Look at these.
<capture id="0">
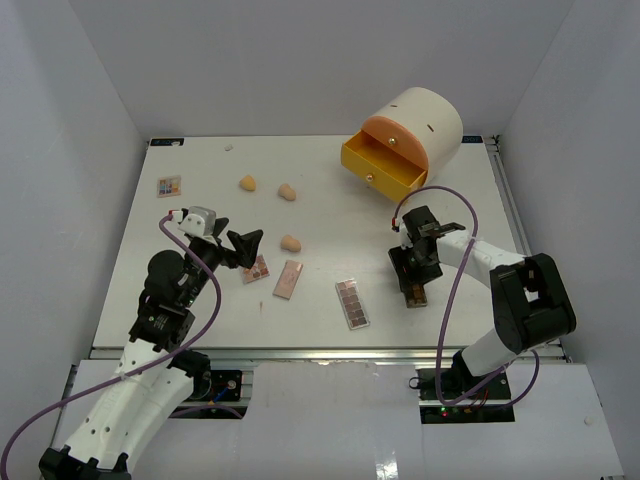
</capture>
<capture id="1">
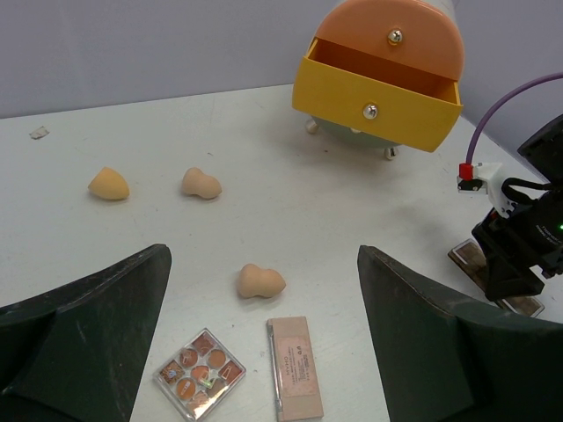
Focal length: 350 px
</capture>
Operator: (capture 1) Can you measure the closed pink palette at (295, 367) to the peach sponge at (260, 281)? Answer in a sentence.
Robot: As the crow flies, the closed pink palette at (295, 367) to the peach sponge at (260, 281) is 9.9 cm.
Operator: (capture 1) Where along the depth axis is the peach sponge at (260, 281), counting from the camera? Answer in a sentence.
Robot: The camera is separated from the peach sponge at (260, 281) by 40.0 cm.
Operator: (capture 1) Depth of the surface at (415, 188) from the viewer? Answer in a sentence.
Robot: Relative to the camera, the surface at (415, 188) sits at a depth of 59.4 cm.
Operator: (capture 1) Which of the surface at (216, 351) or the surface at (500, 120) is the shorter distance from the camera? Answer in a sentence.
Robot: Between the surface at (500, 120) and the surface at (216, 351), the nearer to the camera turns out to be the surface at (216, 351).
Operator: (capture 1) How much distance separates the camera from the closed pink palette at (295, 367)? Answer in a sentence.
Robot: The closed pink palette at (295, 367) is at a depth of 36.6 cm.
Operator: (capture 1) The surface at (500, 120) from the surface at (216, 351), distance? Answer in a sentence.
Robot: The surface at (216, 351) lies at a distance from the surface at (500, 120) of about 78.6 cm.
